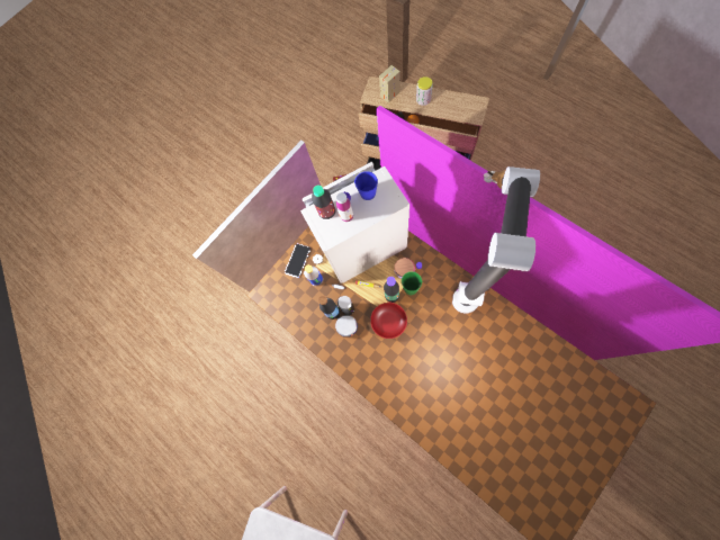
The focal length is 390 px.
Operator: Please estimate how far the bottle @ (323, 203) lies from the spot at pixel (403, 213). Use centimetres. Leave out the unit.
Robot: 28
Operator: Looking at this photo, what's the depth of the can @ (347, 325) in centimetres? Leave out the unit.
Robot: 153
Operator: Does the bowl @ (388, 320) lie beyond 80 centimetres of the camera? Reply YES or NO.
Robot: YES
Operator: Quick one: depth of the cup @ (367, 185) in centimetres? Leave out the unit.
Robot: 128
